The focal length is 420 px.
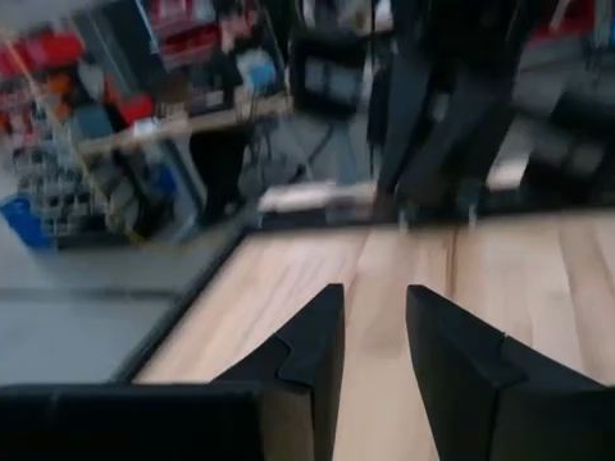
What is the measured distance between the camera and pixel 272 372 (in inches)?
2.49

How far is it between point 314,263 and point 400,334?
0.218m

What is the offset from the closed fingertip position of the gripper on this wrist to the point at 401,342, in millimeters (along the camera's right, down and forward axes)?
(90, 109, 361)

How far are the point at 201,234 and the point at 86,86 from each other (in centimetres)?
115.1

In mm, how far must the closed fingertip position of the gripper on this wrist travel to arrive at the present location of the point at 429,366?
27

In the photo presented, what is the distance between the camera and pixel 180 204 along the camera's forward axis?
3.469 metres

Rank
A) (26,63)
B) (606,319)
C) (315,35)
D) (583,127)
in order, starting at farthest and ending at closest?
(26,63), (606,319), (315,35), (583,127)

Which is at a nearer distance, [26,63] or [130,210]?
[26,63]

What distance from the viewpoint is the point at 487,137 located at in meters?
0.198

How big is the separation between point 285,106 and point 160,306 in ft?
4.143

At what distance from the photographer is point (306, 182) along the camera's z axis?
313.5 centimetres

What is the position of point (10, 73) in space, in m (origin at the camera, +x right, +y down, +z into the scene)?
(-1.761, -0.935, 2.599)

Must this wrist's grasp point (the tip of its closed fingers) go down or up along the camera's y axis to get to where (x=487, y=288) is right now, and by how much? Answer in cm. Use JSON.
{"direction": "down", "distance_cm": 5.2}

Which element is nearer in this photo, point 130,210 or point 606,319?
point 606,319

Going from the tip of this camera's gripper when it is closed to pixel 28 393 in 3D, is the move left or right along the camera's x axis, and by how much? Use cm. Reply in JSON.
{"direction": "left", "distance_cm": 4.3}

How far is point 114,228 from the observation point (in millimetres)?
3065

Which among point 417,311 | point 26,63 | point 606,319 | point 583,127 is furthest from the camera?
point 26,63

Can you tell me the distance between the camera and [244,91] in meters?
2.386

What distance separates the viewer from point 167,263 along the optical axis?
2.727m

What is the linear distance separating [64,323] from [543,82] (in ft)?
12.499

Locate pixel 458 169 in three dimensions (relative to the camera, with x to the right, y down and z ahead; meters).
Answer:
(0.077, -0.031, 0.205)

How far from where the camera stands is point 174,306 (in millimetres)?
653

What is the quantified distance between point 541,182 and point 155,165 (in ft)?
11.445

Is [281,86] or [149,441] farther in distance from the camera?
[281,86]

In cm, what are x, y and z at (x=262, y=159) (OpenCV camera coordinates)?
(-35.9, -57.0, 337.7)

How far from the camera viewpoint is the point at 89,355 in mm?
2120

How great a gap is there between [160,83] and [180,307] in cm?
237.4
